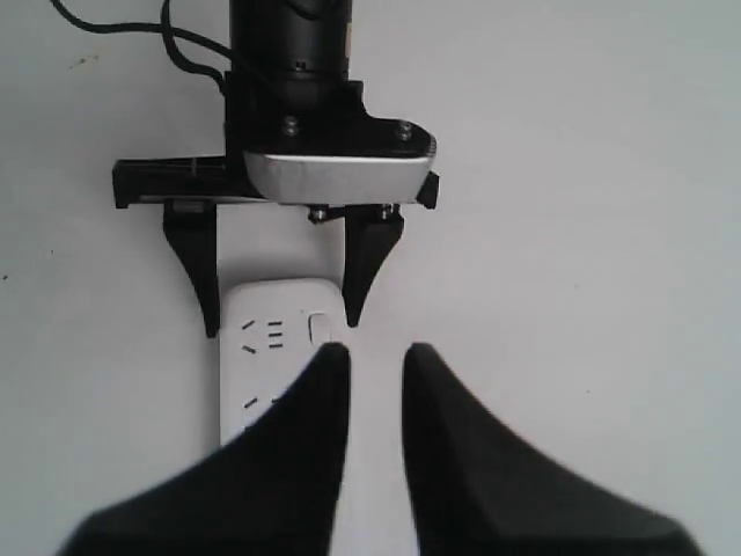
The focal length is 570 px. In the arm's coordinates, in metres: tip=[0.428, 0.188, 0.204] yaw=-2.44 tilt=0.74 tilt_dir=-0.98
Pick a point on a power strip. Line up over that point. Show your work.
Power strip: pixel (276, 324)
Going straight down, the gripper lands at: (322, 455)
Gap right in the picture ≈ -0.031 m
Gap up in the picture ≈ 0.068 m
Picture right, in the arm's axes = (cos(yaw), sin(yaw)) = (cos(-2.44), sin(-2.44)) = (-0.764, -0.645)
Picture up, in the arm's axes = (-sin(yaw), cos(yaw)) = (0.645, -0.764)
Move = gap right · picture right + gap up · picture up = -0.031 · (-0.764, -0.645) + 0.068 · (0.645, -0.764) = (0.068, -0.032) m
New position = tip + move = (0.428, 0.188) + (0.068, -0.032) = (0.496, 0.156) m
Distance to move = √(0.068² + (-0.032)²) = 0.075 m
Lined up before moving (within 0.02 m)? 0.075 ≥ 0.02, so no
